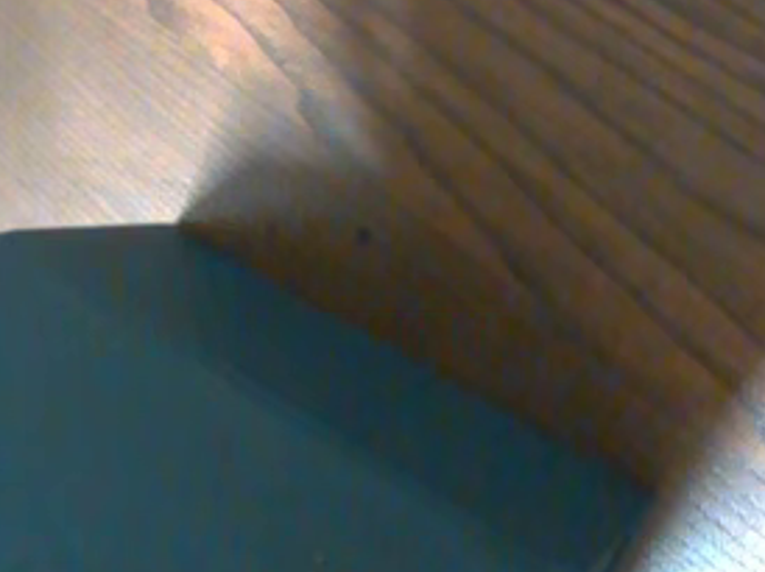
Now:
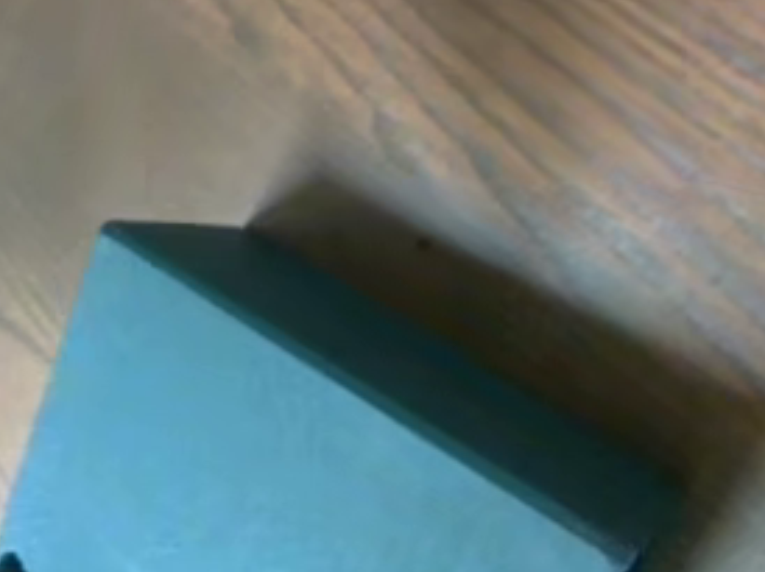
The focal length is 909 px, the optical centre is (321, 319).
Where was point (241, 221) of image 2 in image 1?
[173, 216]
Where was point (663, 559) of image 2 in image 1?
[628, 570]
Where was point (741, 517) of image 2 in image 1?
[714, 524]
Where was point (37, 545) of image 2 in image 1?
out of view
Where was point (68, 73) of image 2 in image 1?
out of view
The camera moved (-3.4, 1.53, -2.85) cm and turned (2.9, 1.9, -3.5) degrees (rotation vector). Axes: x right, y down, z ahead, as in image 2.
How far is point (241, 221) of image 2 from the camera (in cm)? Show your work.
Same point in image 1: (173, 216)
Lens distortion: small
With the camera's turn undone = (173, 216) rotated by (-2.9, -1.9, 3.5) degrees = (148, 252)
Disparity in x = 148 - 241 = -93 px
Pixels from centre = 148 - 321 = -173 px
Depth = (focal length * move right - pixels from centre * move ahead) / disparity = (909 * (-3.4) - (-173) * (-2.85)) / (-93) = (-3090.6 - 493.05) / (-93) = -3583.65 / (-93) = 38.5 cm
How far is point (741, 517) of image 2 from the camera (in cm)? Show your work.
Same point in image 1: (714, 524)
Lens distortion: small
With the camera's turn undone = (714, 524) rotated by (-2.9, -1.9, 3.5) degrees = (669, 593)
Disparity in y = 593 - 517 = 76 px
Pixels from centre = 593 - 319 = 274 px
Depth = (focal length * move down - pixels from centre * move ahead) / disparity = (909 * 1.53 - 274 * (-2.85)) / 76 = (1390.77 - (-780.9)) / 76 = 2171.67 / 76 = 28.6 cm
